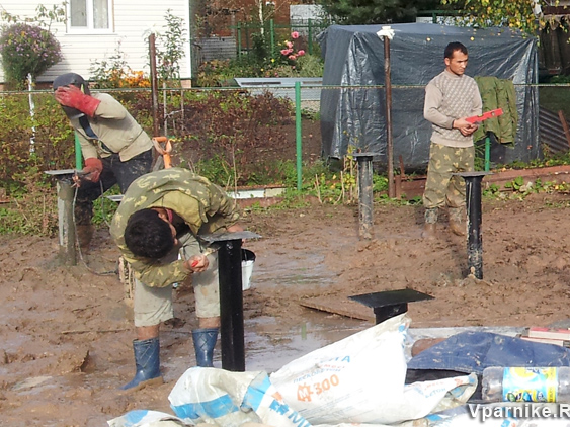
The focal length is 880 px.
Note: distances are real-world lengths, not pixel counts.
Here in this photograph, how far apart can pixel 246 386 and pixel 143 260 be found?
146 cm

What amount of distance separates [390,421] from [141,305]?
1999 millimetres

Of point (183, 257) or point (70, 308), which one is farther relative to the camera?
point (70, 308)

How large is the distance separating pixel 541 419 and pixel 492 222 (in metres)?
6.61

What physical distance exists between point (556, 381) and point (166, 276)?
2196mm

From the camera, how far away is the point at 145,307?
5.16 m

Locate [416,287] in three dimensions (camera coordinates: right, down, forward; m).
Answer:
(1.07, 0.61, 7.13)

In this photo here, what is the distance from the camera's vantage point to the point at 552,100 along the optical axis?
808 inches

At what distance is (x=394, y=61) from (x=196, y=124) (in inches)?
121

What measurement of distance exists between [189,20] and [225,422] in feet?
59.8

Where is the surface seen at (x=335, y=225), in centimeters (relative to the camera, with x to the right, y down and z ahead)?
(59, 14, 1023)

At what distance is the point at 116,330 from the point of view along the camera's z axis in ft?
21.4

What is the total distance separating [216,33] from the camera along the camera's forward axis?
27.2 m

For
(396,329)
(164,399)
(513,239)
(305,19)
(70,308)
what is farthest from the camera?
(305,19)

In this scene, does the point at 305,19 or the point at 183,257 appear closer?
the point at 183,257

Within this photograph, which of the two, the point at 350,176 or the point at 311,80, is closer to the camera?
the point at 350,176

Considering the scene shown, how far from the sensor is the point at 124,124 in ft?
26.0

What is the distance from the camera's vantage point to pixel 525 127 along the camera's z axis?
13029 millimetres

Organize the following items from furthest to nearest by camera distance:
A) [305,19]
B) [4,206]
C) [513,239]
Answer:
1. [305,19]
2. [4,206]
3. [513,239]

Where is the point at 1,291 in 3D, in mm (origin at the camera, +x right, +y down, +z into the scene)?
(-2493, 690, 7706)

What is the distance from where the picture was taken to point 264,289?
24.5 feet

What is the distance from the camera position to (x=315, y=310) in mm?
6812

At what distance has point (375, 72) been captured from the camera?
41.8 feet
